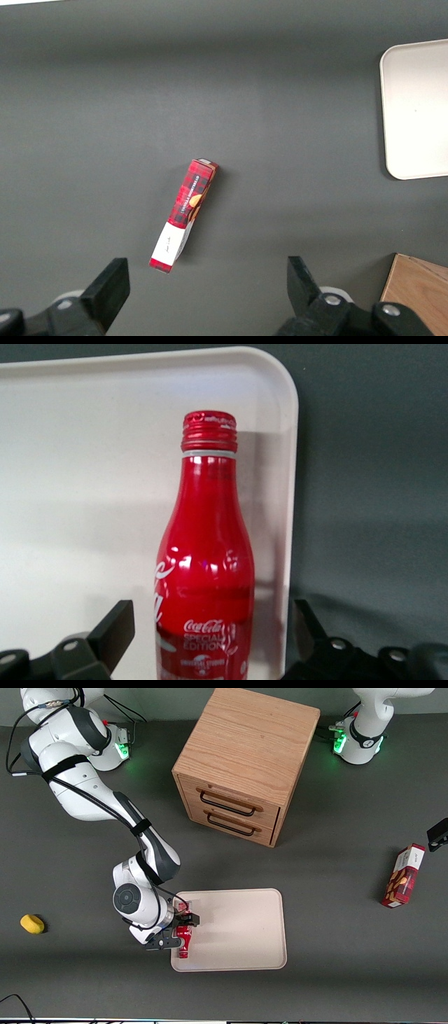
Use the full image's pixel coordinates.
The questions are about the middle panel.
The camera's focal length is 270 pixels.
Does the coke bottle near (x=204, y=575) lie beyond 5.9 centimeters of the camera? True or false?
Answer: true
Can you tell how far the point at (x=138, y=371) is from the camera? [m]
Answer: 0.192 meters
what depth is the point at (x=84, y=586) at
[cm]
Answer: 20.5 centimeters
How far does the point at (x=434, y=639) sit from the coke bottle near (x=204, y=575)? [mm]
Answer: 149 millimeters
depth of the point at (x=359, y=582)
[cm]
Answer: 17.1 centimeters
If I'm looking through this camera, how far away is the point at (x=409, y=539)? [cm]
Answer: 16.4 centimeters
